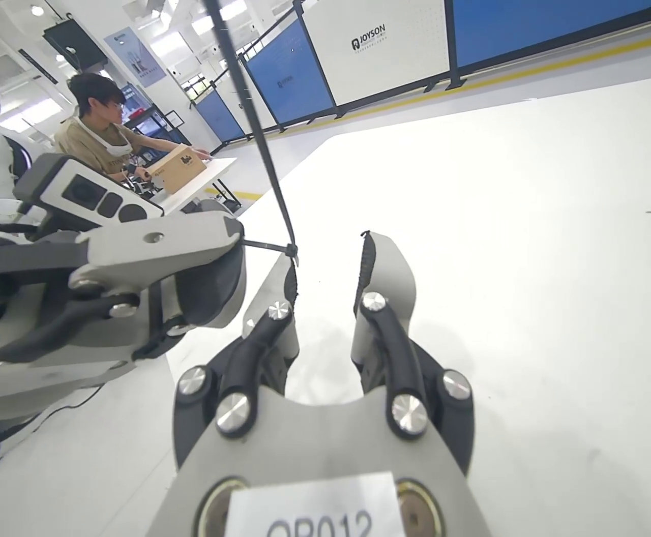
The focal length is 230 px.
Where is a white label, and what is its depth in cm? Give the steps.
Location: (318, 508)
Edge pixels: (229, 504), (398, 504)
Size in the image = 398 - 229 = 169 px
Actual size ≈ 3.3 cm
Depth = focal length * actual size / size in the image = 230 * 3.3 / 169 = 4.5 cm
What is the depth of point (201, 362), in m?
0.272
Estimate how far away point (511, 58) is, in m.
1.644
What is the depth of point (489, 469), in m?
0.125
